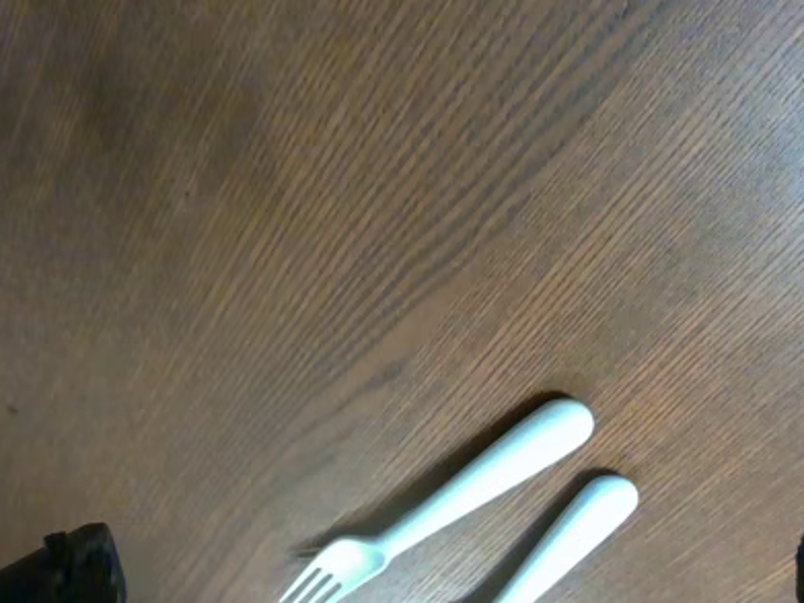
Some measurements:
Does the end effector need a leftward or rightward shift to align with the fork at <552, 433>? right
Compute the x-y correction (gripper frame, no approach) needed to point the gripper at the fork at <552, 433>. right: 0.040 m, down: 0.070 m
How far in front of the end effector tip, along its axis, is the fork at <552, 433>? approximately 0.134 m
